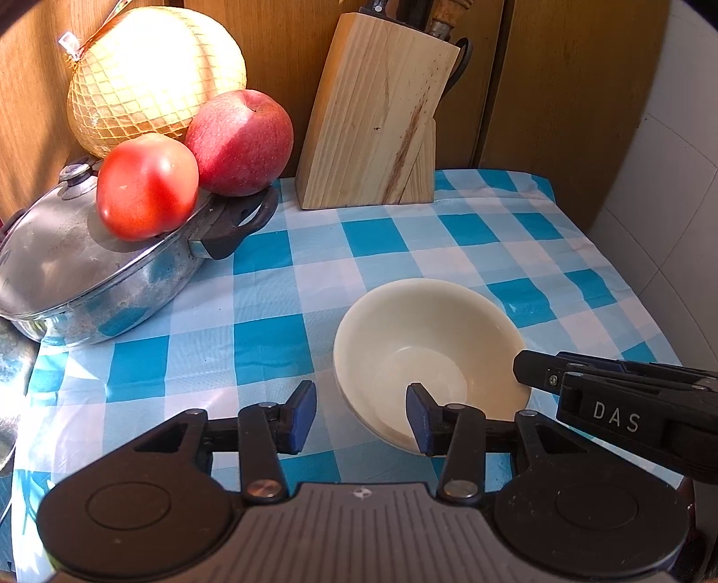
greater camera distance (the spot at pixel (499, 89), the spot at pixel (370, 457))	The spot at pixel (499, 89)
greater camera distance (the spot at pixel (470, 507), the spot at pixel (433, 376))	The spot at pixel (433, 376)
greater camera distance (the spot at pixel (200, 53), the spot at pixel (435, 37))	The spot at pixel (435, 37)
